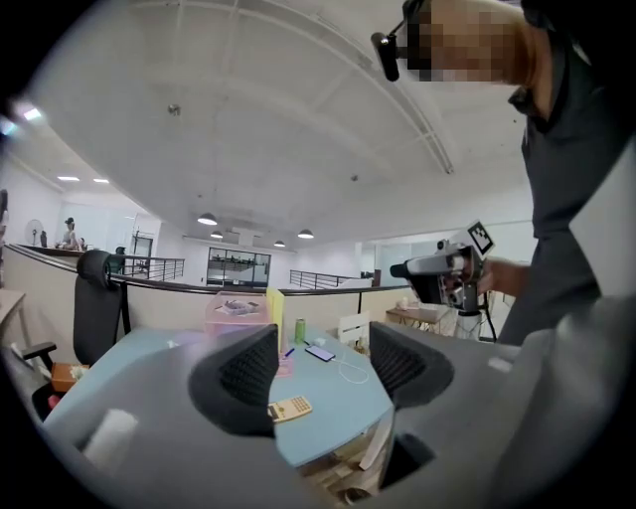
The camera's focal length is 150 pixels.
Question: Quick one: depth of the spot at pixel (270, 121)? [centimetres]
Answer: 200.6 centimetres.

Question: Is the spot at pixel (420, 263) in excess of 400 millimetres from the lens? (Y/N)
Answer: N.

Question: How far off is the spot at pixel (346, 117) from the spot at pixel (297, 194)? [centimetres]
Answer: 267.9 centimetres.

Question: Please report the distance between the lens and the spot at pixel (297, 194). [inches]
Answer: 170.6 inches.

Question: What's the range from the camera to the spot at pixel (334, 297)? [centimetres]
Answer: 128.9 centimetres.

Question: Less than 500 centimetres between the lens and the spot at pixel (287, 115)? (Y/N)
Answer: Y.

